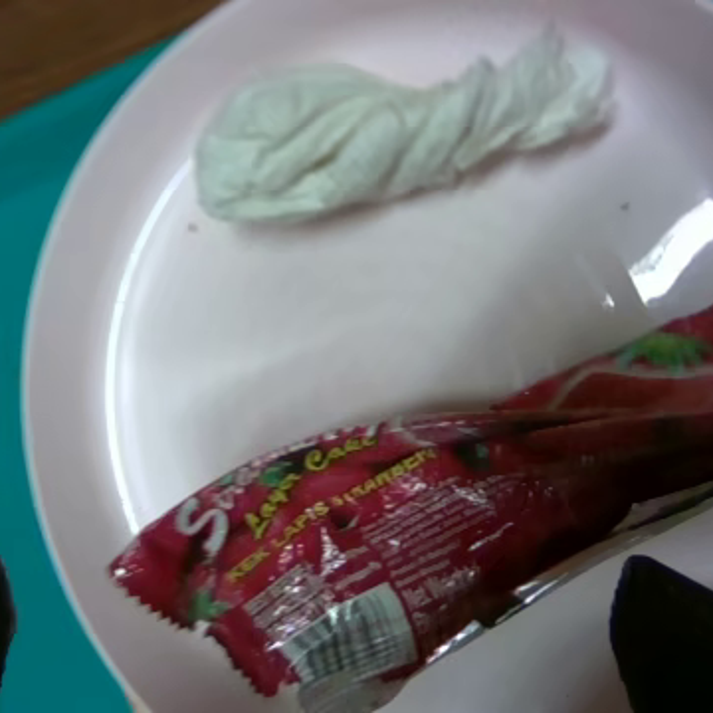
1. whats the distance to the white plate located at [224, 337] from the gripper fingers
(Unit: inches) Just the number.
3.2
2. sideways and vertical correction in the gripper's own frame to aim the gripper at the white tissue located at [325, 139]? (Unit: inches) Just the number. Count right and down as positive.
(0.1, -2.2)
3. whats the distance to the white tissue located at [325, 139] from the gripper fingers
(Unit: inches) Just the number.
3.7
